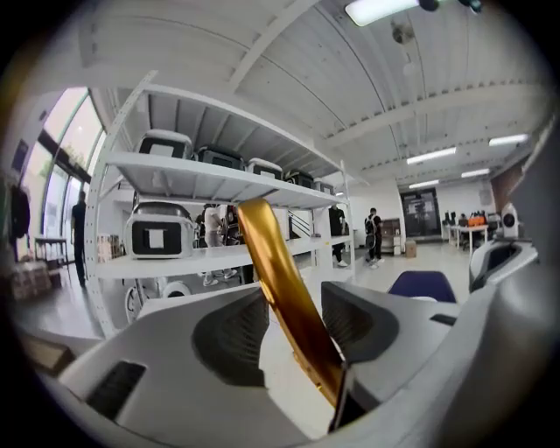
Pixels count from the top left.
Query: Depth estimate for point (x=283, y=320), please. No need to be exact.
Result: about 3 inches
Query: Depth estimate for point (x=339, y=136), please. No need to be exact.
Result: about 82 inches
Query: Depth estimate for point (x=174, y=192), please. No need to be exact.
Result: about 29 inches
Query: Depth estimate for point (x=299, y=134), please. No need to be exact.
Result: about 72 inches
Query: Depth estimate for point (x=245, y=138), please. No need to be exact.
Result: about 35 inches
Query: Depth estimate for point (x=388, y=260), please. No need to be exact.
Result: about 115 inches
